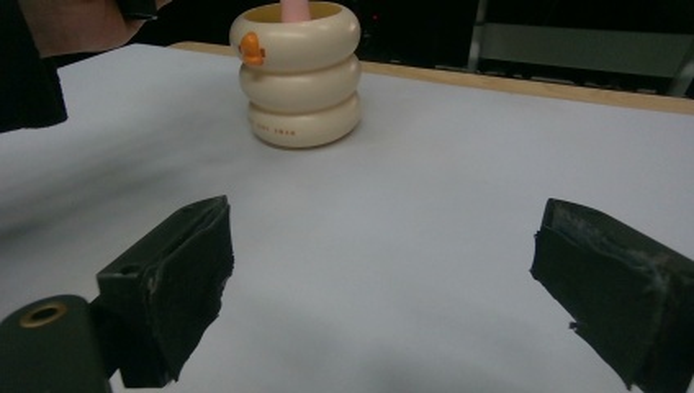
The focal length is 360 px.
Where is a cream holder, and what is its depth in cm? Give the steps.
Location: (300, 72)
Edges: (294, 24), (296, 146)
Apparent size = sqrt((296 - 294)^2 + (146 - 24)^2) = 122 px
Actual size: about 9.2 cm
Distance from the camera = focal length * actual size / apparent size = 360 * 9.2 / 122 = 27.1 cm
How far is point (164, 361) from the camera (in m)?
0.064
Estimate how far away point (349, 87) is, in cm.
28.8
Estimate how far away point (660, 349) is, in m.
0.060
